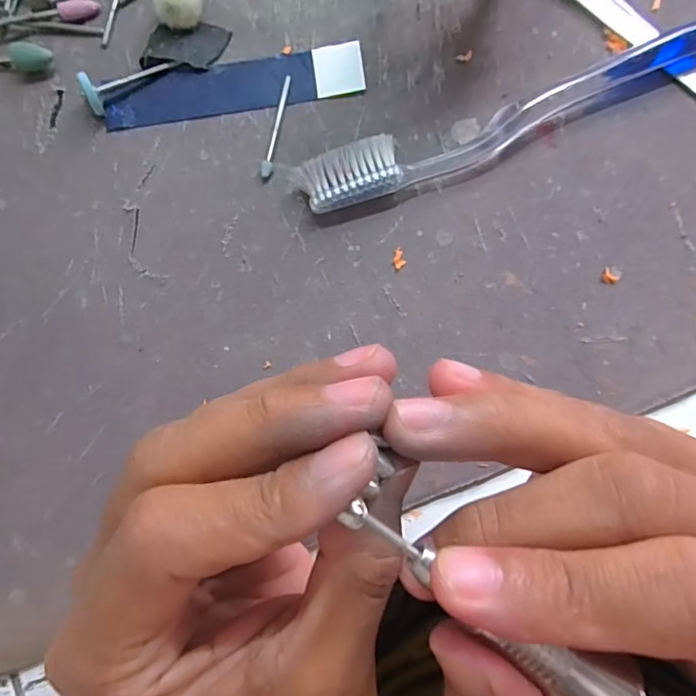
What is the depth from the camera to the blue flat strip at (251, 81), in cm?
20.4
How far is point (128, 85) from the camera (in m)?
0.198
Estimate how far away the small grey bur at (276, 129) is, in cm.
20.1
